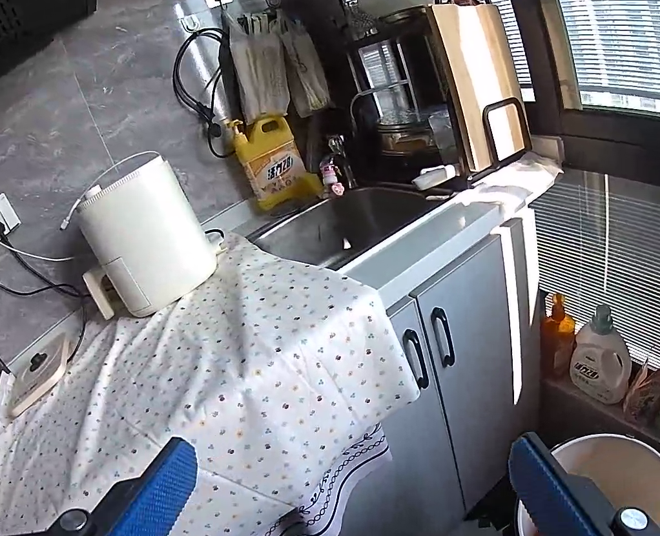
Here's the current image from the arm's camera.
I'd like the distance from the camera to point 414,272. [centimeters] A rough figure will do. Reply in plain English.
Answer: The camera is 54 centimeters from point 414,272.
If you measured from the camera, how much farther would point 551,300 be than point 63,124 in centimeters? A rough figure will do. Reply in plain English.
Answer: Around 14 centimeters deeper.
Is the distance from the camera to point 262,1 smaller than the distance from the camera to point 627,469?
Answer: no
